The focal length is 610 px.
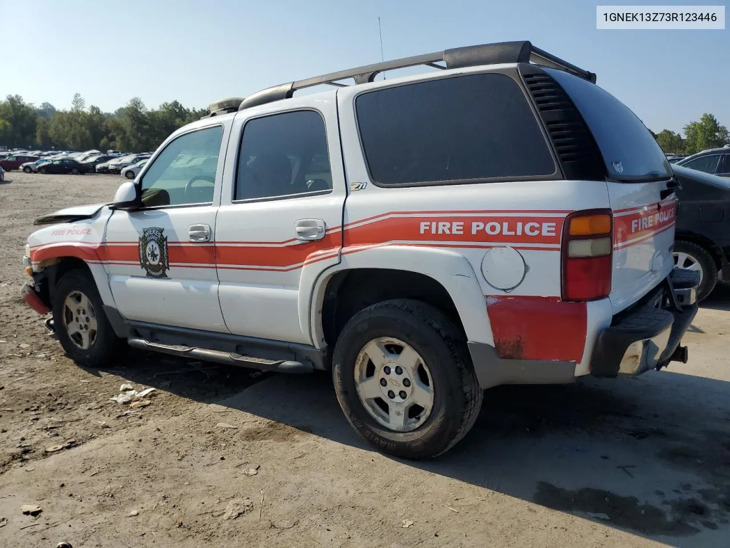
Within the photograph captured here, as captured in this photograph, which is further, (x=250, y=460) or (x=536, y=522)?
(x=250, y=460)

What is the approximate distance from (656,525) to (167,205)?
3.59 m

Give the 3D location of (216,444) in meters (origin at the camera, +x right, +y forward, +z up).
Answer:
(-0.90, 3.70, -1.03)

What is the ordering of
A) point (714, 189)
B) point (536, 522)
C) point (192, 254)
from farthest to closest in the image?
point (714, 189) > point (192, 254) > point (536, 522)

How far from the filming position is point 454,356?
3.10 metres

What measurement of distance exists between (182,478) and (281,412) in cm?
95

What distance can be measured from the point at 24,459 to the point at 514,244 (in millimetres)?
3038

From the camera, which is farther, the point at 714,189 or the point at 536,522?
the point at 714,189

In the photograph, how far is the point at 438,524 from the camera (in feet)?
9.22

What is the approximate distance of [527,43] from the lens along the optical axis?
3082 mm

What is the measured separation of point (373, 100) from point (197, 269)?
1.66 metres

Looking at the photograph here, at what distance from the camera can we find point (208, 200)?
4180 millimetres

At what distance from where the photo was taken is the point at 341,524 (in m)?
2.85

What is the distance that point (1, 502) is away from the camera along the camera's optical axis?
3111 mm

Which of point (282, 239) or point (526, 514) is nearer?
point (526, 514)

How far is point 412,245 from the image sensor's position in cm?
315

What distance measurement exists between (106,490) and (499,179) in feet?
8.40

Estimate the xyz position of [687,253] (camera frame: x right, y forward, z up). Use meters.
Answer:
(3.49, 6.64, 0.23)

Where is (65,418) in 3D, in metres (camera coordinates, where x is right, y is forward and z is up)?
(-2.03, 4.16, -0.98)

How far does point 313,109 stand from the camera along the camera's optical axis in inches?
147

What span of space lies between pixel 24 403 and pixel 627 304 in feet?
13.4

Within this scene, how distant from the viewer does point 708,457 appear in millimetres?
3338

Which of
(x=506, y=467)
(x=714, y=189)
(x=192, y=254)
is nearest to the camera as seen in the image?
(x=506, y=467)
